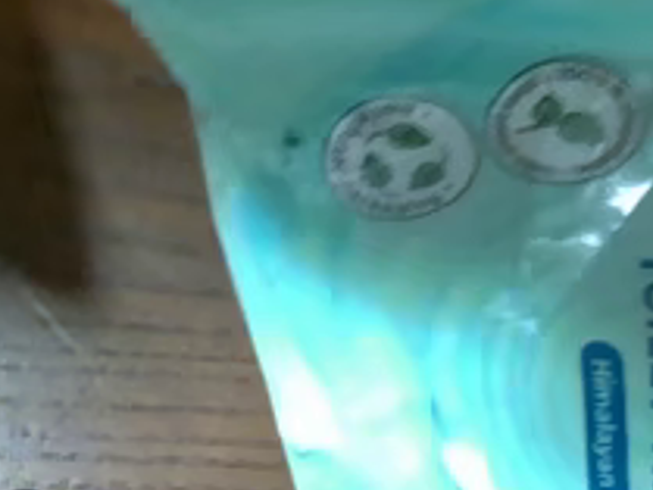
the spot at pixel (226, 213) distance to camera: 5 in.
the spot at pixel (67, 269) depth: 5 in.
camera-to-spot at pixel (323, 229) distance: 4 in.
